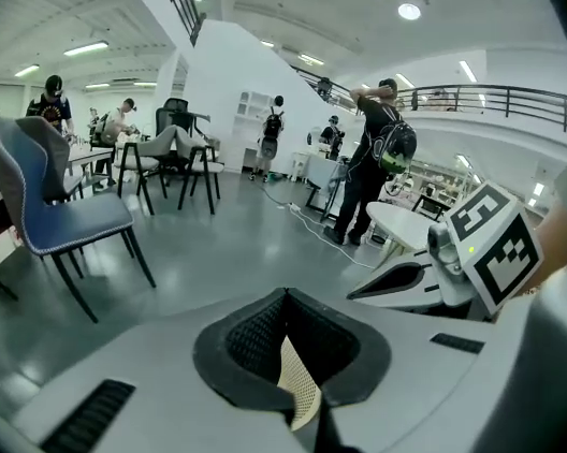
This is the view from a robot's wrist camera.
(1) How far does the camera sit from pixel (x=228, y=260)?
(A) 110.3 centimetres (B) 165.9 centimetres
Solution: A
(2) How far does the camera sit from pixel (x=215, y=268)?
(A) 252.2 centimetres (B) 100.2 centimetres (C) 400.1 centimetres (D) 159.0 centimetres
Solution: B
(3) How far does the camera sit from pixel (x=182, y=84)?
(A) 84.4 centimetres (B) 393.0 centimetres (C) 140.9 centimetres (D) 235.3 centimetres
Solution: B
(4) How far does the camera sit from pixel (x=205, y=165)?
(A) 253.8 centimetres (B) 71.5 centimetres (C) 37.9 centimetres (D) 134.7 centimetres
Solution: D
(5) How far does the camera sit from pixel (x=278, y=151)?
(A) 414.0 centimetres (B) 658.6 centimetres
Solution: A
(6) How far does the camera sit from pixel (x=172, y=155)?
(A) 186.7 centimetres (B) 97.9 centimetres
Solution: A
